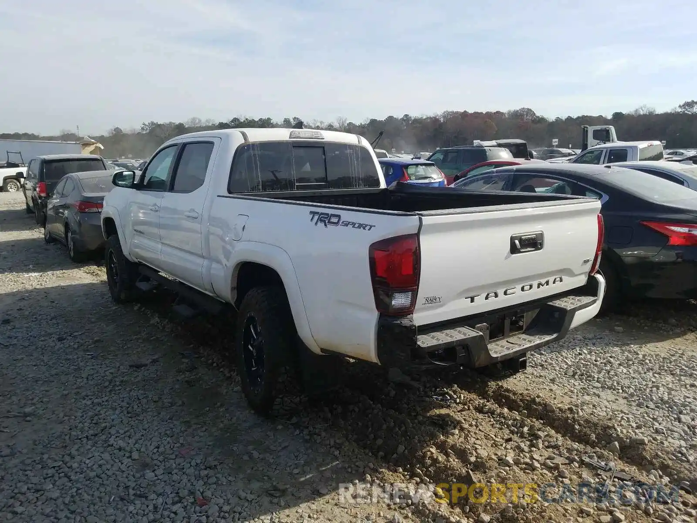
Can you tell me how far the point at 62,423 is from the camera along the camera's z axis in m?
3.91

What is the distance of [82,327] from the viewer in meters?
6.04

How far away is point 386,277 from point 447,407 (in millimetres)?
1651

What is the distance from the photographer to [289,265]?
3.41m

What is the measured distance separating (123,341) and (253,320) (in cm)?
241

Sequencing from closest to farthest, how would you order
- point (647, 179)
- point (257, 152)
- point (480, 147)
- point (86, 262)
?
point (257, 152), point (647, 179), point (86, 262), point (480, 147)

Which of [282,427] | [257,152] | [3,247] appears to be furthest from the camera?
[3,247]

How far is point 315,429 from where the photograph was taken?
3773 mm

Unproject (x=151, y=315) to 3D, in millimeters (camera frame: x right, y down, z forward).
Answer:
(-2364, 650, 6484)

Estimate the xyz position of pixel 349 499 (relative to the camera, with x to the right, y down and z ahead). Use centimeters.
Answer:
(1, 133, 302)

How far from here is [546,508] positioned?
2875 mm

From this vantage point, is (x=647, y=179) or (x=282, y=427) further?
(x=647, y=179)

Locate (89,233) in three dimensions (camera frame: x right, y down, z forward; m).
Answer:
(-4.35, -0.47, 9.09)

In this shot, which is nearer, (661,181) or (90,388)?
(90,388)

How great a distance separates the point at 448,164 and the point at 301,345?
14625 millimetres

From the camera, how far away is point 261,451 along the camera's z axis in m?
3.51

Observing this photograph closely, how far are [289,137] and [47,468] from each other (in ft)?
10.4

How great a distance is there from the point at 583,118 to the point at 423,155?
1408 inches

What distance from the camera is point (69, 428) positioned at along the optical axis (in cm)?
384

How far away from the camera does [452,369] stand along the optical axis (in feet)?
11.4

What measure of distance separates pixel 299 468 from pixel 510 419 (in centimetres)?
153

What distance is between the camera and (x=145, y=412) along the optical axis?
13.4 feet

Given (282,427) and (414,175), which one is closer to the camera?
(282,427)
